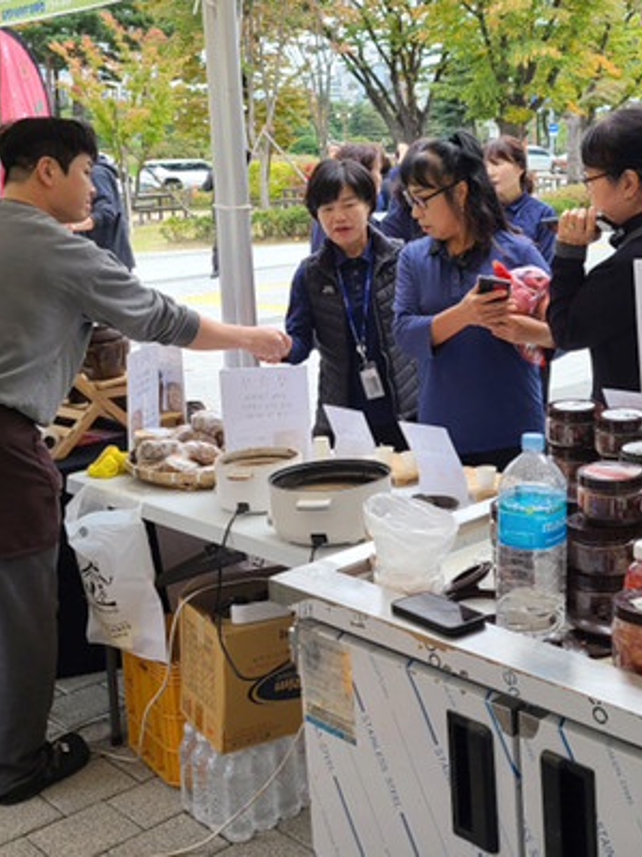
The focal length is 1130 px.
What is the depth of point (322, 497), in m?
2.355
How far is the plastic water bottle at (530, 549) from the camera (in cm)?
164.2
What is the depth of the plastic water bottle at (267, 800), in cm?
284.0
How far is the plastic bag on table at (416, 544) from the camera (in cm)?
177.9
